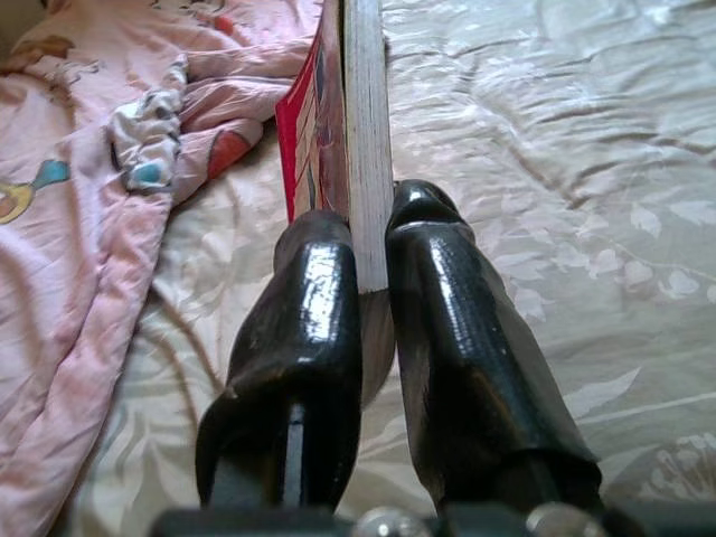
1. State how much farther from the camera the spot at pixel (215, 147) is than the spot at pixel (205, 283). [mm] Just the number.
100
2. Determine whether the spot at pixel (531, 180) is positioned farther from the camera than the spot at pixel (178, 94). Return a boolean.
false
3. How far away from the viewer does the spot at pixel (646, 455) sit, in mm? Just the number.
249
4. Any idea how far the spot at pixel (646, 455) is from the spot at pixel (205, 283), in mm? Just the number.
328
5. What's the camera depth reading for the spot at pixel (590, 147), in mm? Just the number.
442
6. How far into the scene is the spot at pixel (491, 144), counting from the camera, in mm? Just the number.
468
